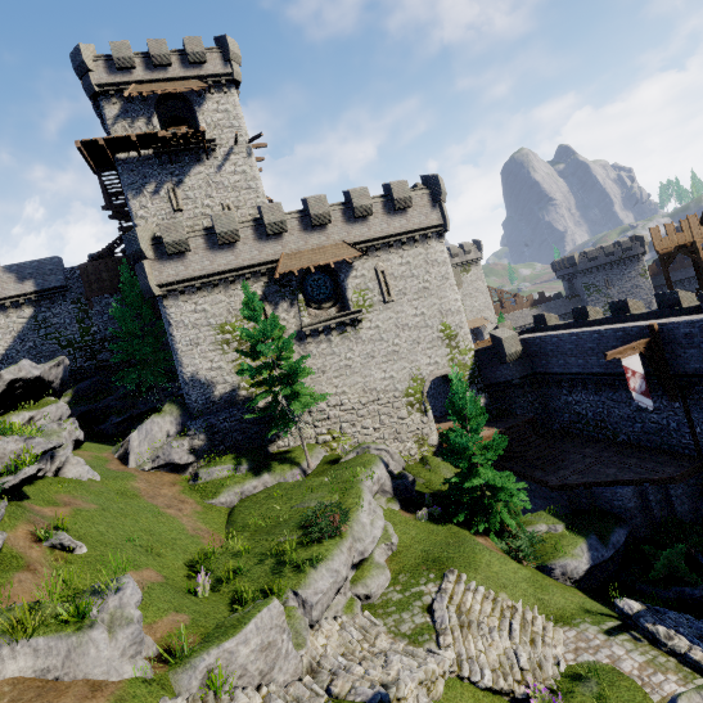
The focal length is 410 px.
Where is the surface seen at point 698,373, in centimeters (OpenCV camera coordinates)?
(1601, 94, 1984)

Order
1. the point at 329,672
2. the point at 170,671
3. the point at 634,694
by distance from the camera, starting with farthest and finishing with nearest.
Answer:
the point at 634,694, the point at 329,672, the point at 170,671

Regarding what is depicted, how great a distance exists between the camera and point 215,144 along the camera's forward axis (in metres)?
29.8

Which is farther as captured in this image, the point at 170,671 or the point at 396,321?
the point at 396,321

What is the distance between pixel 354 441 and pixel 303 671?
604 inches

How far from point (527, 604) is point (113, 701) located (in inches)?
537

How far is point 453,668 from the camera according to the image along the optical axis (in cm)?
1222

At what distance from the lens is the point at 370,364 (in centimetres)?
2756

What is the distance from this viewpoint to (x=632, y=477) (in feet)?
69.6

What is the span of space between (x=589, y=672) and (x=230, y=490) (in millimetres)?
15224

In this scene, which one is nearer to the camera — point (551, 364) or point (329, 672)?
point (329, 672)

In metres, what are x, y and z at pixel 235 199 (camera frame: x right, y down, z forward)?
(-8.88, -11.64, 30.52)

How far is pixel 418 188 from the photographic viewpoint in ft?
94.3

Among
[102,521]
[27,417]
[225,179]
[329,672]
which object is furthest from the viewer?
[225,179]

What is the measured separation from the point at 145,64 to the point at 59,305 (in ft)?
66.1

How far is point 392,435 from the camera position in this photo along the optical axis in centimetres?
2721

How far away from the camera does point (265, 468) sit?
868 inches

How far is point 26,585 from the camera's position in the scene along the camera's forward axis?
33.2 feet

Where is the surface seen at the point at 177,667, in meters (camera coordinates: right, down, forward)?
(-3.84, 6.93, 9.24)

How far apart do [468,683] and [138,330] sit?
2845 centimetres

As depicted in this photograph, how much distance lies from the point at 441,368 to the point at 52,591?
24198 millimetres

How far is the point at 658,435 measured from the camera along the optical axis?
76.1 ft
